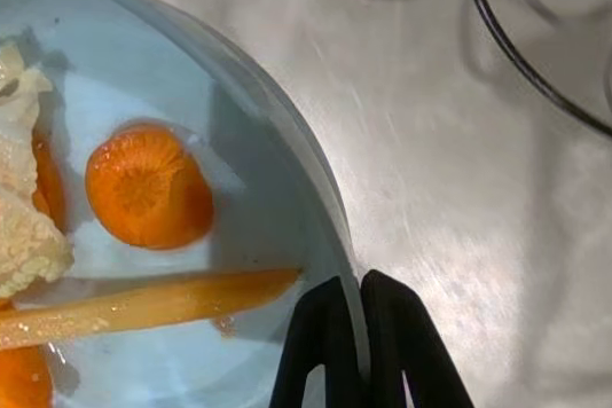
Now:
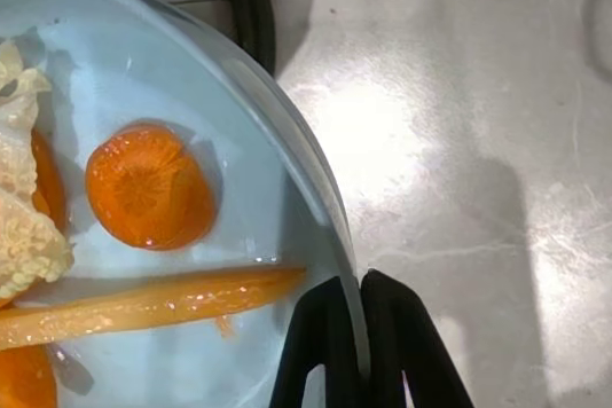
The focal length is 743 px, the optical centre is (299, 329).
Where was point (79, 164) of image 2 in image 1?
moved
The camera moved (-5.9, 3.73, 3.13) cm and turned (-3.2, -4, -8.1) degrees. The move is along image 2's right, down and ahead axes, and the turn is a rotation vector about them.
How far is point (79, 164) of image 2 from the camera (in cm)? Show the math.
Match in image 1: it moved, so can't triangulate
Depth by eye ~ 14.7 cm
